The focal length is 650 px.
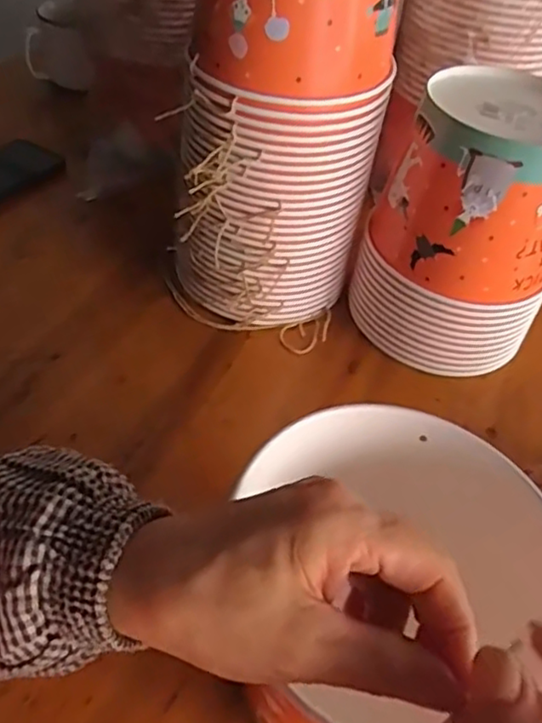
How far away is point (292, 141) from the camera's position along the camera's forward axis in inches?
17.97

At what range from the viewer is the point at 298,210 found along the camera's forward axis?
1.639 ft

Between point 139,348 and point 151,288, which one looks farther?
point 151,288

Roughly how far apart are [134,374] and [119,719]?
0.811 ft

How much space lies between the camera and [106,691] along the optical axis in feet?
1.233

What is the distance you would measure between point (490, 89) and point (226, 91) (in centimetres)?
20.3

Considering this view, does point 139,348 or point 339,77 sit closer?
point 339,77

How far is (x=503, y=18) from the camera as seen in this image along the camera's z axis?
1.767 feet

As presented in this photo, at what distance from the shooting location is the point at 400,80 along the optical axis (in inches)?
25.79

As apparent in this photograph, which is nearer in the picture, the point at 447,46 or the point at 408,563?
the point at 408,563

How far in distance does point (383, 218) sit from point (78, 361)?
280 mm

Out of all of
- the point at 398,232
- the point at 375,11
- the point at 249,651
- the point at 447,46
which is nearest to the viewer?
the point at 249,651

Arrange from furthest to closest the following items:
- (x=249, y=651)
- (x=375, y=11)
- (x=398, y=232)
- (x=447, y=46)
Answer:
1. (x=447, y=46)
2. (x=398, y=232)
3. (x=375, y=11)
4. (x=249, y=651)

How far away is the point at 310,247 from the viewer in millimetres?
542

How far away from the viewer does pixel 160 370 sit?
537mm

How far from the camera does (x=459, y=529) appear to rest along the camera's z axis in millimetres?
384

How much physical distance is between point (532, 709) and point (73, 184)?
2.143 ft

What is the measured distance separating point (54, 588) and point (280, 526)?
0.262ft

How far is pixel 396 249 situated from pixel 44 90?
1.881 feet

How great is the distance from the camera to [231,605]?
0.211 m

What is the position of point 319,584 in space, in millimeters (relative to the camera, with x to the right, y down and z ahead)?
(15, 71, 218)

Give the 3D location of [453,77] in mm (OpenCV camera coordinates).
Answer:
(140, -218, 483)

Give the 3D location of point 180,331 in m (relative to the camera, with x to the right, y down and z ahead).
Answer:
(-0.079, -0.027, 0.567)
